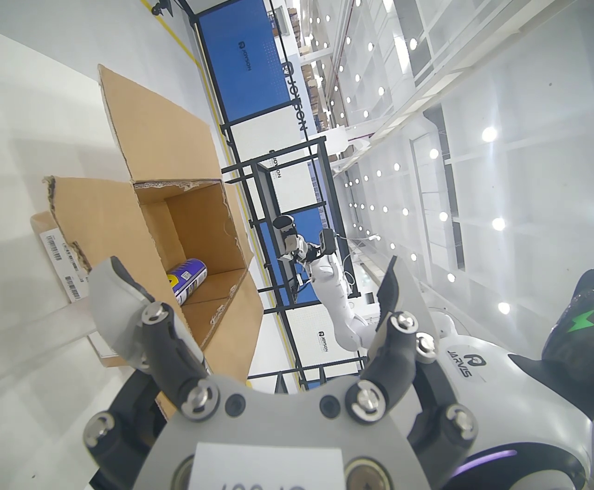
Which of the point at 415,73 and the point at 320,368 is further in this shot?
the point at 415,73

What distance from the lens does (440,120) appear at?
13.851ft

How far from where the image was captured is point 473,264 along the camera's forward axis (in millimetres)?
4196

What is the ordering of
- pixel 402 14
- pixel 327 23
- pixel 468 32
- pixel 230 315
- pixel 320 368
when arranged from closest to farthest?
pixel 230 315, pixel 320 368, pixel 468 32, pixel 402 14, pixel 327 23

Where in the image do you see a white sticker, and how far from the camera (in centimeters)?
(61, 261), 26.0 centimeters

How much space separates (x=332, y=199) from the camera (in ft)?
3.558

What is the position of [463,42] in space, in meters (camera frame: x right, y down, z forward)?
(2.746, -3.152, 3.026)

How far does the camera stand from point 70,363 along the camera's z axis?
0.869 feet

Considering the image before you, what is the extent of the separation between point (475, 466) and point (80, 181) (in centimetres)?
59.0

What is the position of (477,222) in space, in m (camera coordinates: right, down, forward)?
(3.601, -0.505, 3.975)

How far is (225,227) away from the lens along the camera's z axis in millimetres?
553

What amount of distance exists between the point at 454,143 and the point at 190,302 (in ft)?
17.696

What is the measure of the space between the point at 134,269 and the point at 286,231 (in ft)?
1.517

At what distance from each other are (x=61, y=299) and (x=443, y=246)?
5.767m

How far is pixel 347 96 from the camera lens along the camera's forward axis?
5437 mm

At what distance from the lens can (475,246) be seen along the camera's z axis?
409.1cm

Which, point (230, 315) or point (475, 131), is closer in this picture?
point (230, 315)

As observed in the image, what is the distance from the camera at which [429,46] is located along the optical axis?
139.47 inches
